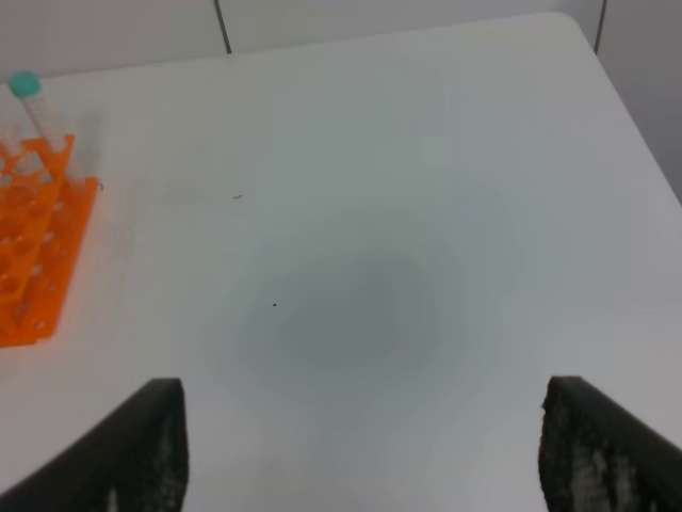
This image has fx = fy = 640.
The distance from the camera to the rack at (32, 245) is 18.1 in.
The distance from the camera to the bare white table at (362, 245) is 19.1 in.
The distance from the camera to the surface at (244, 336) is 17.5 in.
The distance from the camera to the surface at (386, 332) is 17.0 in.
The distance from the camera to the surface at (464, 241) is 18.8 in.
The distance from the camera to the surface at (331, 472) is 14.8 in.
